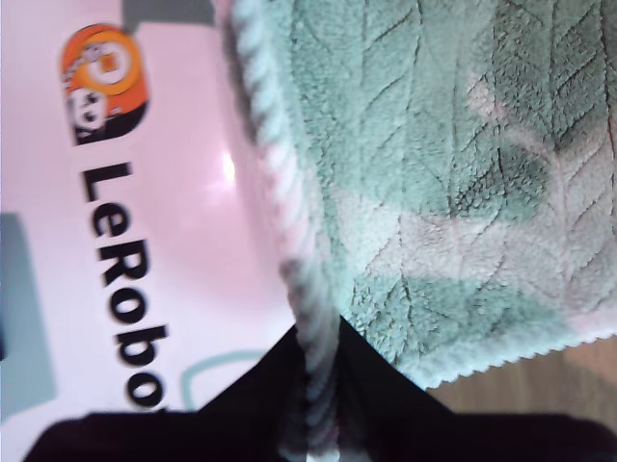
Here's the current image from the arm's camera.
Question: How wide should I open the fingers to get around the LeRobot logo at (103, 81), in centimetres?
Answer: 3.4 cm.

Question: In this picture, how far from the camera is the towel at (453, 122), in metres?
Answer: 0.165 m.

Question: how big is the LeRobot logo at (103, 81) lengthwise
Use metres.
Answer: 0.048 m.

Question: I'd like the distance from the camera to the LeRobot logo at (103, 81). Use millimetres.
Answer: 184 mm.

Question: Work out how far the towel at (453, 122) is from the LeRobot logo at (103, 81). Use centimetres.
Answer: 14.4 cm.

